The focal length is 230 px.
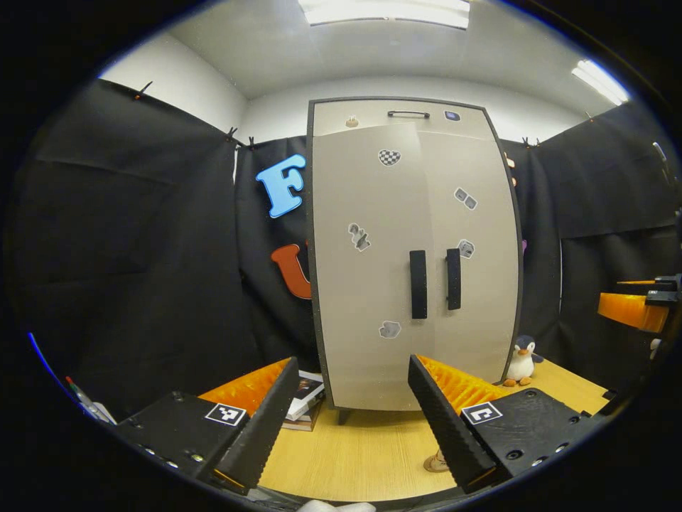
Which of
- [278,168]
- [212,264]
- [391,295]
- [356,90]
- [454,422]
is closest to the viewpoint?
[454,422]

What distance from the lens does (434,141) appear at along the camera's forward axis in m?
0.442

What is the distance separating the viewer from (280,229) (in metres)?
1.108

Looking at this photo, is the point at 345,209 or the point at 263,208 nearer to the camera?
the point at 345,209

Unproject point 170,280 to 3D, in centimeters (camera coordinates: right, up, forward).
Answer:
(-63.2, -9.6, 66.6)

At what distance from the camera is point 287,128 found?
143.8 centimetres

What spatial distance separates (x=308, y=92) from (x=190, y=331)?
2009 mm

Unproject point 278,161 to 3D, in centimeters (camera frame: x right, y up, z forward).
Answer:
(-33.8, 55.7, 108.2)

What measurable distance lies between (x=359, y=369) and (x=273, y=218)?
0.896 m

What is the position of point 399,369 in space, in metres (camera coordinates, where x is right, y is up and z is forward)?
(0.128, -0.294, 0.453)

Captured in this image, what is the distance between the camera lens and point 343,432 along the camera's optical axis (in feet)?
1.598

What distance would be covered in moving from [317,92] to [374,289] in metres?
1.868

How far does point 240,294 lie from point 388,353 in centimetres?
83.7

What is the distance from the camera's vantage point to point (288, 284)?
1.115m

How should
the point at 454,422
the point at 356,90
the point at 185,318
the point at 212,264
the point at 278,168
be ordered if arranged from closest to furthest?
the point at 454,422, the point at 185,318, the point at 212,264, the point at 278,168, the point at 356,90

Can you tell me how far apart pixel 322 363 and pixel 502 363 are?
49.6 centimetres

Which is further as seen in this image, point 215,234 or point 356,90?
point 356,90

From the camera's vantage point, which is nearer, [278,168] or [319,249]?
[319,249]

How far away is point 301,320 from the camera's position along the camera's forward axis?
1.129 m

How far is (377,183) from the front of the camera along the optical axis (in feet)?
1.484

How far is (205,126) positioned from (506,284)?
1308mm

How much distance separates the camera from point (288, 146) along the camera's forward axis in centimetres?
107.3

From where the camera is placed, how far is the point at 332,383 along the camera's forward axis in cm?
49.4
